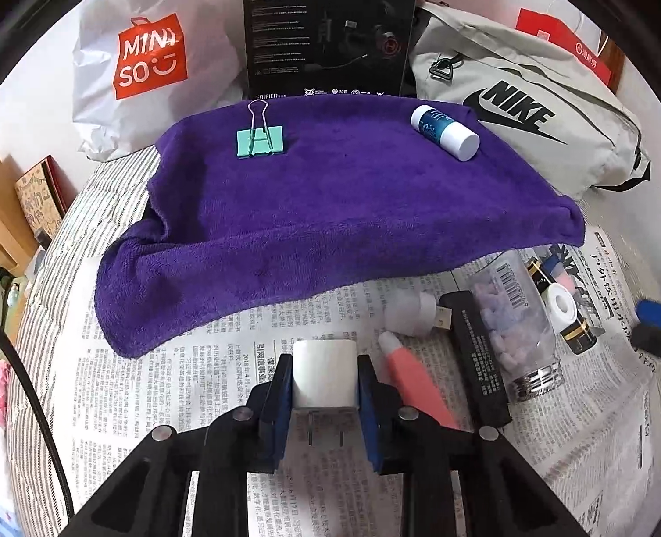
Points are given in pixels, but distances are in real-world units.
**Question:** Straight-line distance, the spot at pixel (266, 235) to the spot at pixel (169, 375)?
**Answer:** 8.9 centimeters

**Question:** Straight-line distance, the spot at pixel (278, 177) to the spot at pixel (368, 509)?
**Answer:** 22.2 centimeters

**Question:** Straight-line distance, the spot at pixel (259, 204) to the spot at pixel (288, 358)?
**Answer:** 11.6 centimeters

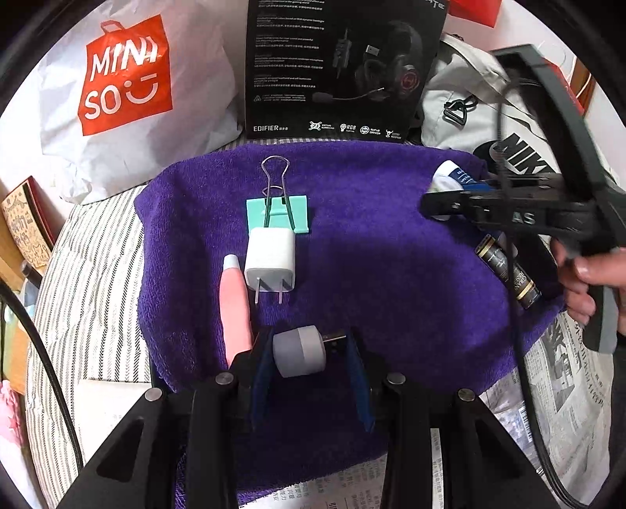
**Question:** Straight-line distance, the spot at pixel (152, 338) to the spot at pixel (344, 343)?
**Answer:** 9.2 centimeters

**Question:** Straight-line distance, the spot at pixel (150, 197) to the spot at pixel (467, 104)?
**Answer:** 36.7 centimeters

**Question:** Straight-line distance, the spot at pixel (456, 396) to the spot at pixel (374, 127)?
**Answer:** 29.6 centimeters

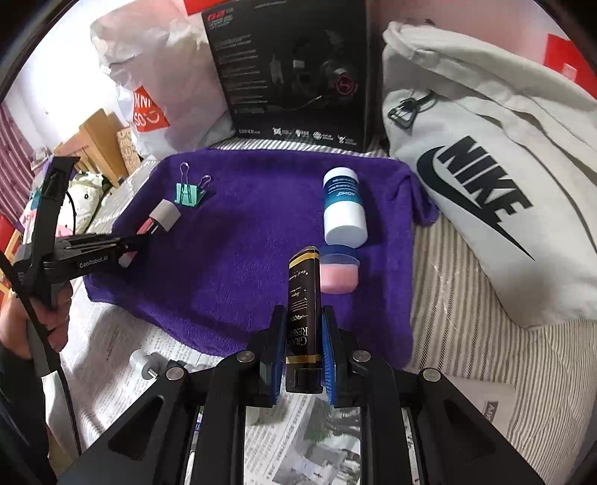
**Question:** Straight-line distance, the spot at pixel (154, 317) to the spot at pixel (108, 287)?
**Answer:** 8.9 centimeters

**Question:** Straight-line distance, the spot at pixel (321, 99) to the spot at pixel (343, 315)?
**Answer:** 24.9 centimeters

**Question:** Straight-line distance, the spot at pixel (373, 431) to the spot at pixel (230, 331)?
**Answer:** 15.3 centimeters

